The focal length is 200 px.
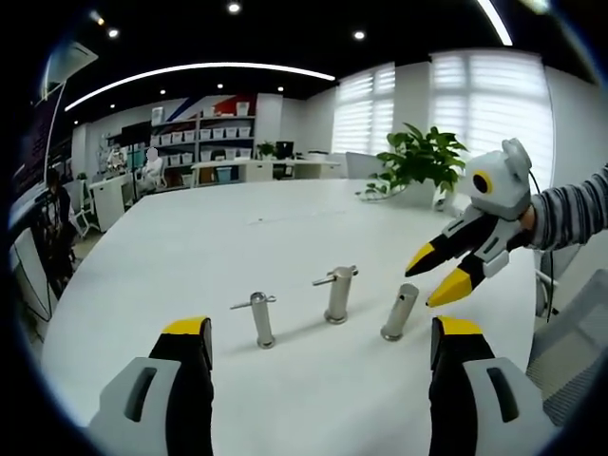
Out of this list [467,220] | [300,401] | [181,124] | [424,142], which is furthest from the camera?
[181,124]

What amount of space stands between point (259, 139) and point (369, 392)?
5.40 m

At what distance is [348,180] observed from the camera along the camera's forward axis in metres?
1.25

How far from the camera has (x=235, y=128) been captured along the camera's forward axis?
421.0 centimetres

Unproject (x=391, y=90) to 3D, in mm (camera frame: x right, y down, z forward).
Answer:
(1231, -2329, 2541)

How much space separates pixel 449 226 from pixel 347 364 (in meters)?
0.20

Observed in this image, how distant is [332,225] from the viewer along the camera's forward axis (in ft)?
1.60

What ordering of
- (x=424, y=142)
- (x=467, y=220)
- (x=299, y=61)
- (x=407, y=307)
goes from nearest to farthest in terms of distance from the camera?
(x=407, y=307), (x=467, y=220), (x=424, y=142), (x=299, y=61)

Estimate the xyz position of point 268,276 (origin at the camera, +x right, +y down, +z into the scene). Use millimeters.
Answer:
(-70, 64, 279)

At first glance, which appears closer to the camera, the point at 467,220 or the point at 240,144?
the point at 467,220

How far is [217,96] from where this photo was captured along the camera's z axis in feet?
12.72

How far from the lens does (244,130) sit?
14.257 ft

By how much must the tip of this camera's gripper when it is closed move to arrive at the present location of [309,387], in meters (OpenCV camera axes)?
(-0.010, 0.072, 0.018)

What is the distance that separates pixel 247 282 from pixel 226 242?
0.14 metres

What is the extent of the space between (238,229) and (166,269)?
7.66 inches

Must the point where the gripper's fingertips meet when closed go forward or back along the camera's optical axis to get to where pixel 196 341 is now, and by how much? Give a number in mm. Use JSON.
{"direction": "back", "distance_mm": 45}

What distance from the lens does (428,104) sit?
2023mm

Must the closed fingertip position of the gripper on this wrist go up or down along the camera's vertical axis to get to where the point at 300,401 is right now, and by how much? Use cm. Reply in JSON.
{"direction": "down", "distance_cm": 7.7}

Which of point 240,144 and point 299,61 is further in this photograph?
point 240,144

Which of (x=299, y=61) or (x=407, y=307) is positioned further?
(x=299, y=61)

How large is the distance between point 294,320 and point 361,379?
98mm

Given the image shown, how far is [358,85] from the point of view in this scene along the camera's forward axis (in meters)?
3.17

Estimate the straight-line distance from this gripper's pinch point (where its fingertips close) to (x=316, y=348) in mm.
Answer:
80

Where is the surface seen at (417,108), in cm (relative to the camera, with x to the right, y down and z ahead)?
(142.4, -175.1, 219.8)

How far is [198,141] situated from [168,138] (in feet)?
2.72

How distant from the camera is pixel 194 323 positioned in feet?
0.28

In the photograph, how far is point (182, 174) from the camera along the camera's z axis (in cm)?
402.6
